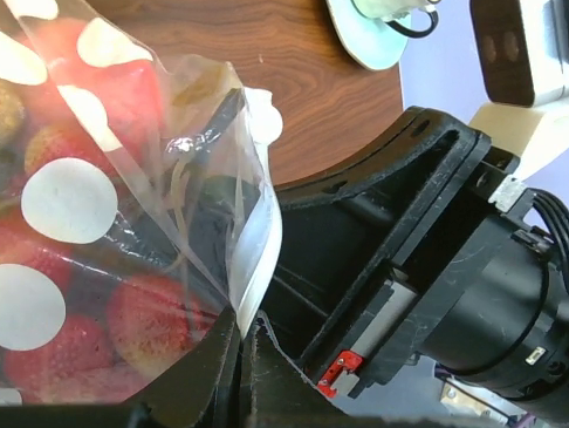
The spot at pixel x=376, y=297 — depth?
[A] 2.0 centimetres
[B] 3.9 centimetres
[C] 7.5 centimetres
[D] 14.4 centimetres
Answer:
D
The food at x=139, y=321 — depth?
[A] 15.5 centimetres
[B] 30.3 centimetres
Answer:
A
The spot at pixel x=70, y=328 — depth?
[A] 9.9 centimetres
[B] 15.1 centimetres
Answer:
B
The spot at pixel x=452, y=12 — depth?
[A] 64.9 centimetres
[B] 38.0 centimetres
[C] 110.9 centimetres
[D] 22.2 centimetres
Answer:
A
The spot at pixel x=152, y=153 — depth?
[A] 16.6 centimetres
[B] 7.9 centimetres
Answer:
A
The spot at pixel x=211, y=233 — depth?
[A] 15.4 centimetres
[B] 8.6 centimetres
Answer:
A
